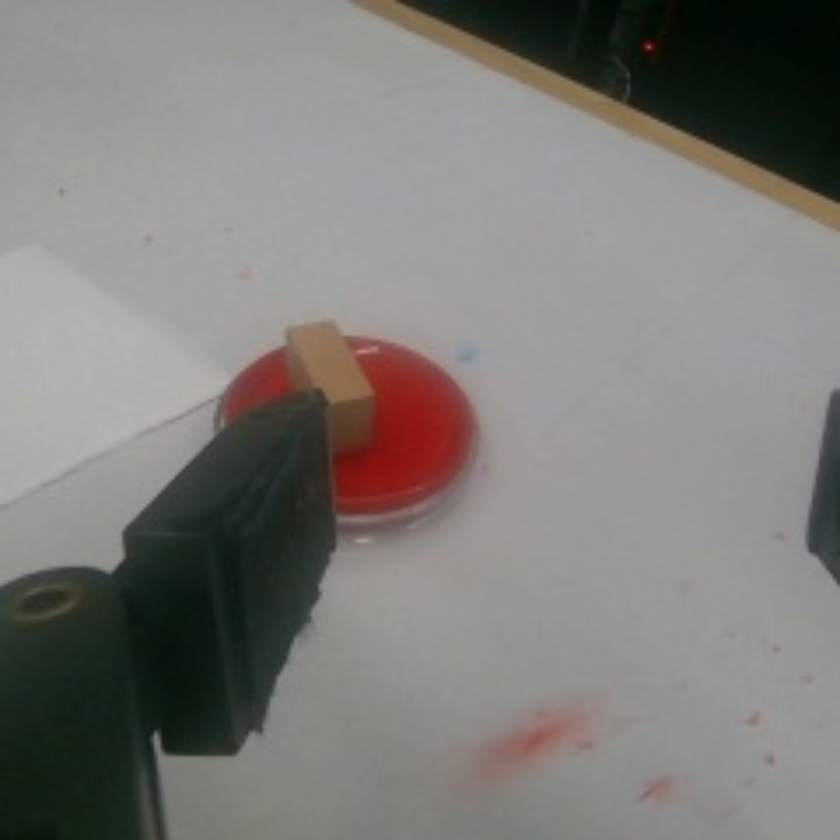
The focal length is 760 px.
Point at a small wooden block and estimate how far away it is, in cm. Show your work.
Position in the image: (320, 358)
Endpoints: (299, 327), (364, 447)
Apparent size = √((364 − 299)² + (447 − 327)²) = 136 px
Real size ≈ 4.1 cm
Distance = focal length × real size / apparent size = 760 × 4.1 / 136 = 22.9 cm
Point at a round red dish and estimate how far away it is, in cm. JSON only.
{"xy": [397, 477], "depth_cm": 22.1}
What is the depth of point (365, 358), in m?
0.258
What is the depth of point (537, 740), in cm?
18.9
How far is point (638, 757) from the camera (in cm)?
19.1
